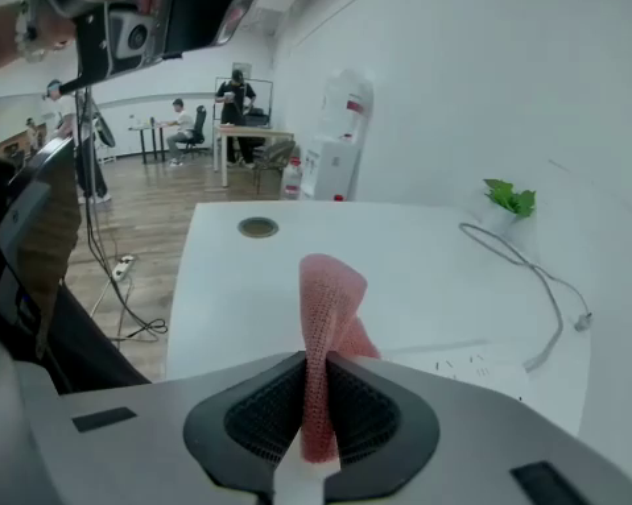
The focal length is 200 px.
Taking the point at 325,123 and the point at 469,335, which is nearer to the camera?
the point at 469,335

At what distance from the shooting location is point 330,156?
4.232 ft

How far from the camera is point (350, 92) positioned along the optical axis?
3.566 ft

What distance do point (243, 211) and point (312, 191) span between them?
1.154m

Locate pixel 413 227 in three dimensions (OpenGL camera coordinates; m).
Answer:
(0.229, 0.059, -0.437)

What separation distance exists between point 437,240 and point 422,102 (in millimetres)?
863

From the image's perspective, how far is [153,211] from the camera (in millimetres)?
2025

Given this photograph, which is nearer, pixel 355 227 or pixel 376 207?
pixel 355 227

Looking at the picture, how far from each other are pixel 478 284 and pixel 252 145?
451.8 cm

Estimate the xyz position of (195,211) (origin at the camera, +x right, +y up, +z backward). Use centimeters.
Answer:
(-22.1, 7.5, -33.4)

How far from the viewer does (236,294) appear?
20.5 cm

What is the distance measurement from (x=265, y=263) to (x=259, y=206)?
172 millimetres

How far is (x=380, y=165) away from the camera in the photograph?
45.28 inches

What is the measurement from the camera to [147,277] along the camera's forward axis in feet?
4.126

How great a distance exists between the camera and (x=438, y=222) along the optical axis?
1.659ft

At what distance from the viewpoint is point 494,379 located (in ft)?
0.404

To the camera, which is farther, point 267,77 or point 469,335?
point 267,77
